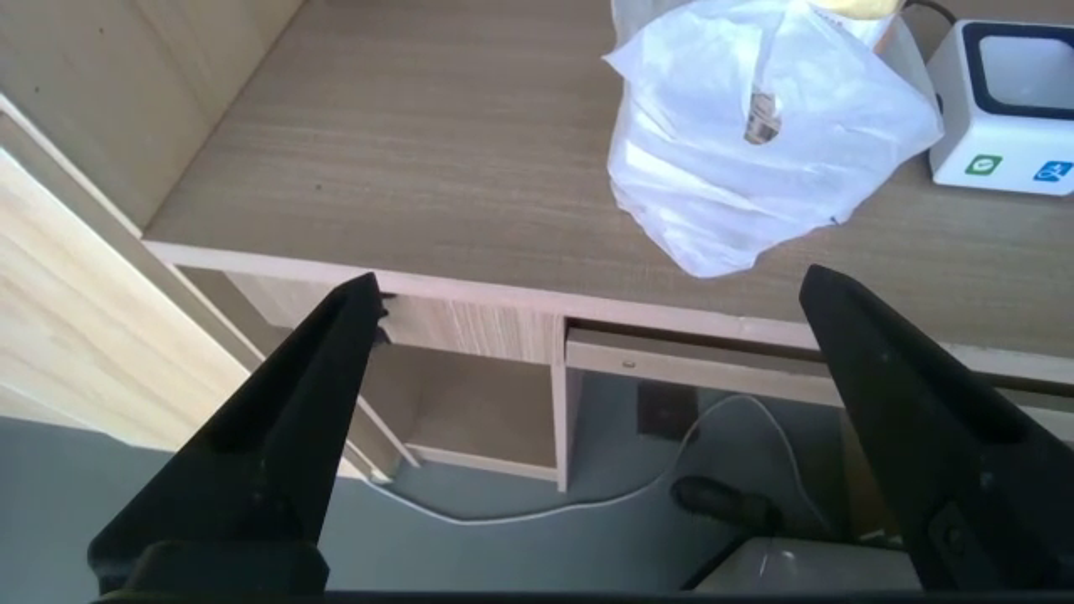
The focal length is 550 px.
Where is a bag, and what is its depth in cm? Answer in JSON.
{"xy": [774, 123], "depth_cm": 28.7}
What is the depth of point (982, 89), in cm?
37.5
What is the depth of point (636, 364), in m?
0.478
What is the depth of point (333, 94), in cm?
48.8
